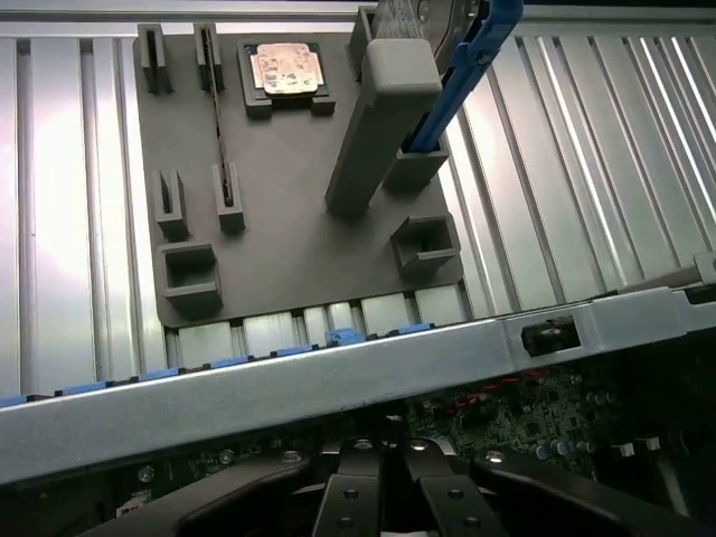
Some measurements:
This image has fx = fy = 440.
(1) does point x=491, y=439 exceed 20 inches in distance from the camera
Return a boolean.
Solution: false
(2) does point x=288, y=320 exceed 24 inches in distance from the camera
Return a boolean.
Solution: false
(3) does point x=499, y=289 exceed 20 inches in distance from the camera
Return a boolean.
Solution: false
(4) does point x=649, y=130 exceed 8 inches in distance from the camera
Return a boolean.
Solution: true
(5) does point x=413, y=276 exceed 8 inches in distance from the camera
Return a boolean.
Solution: true
(6) does point x=655, y=27 exceed 10 inches in distance from the camera
Return a boolean.
Solution: true
(7) From the camera, how far is point x=523, y=49? Answer in inches.
Solution: 16.0 inches
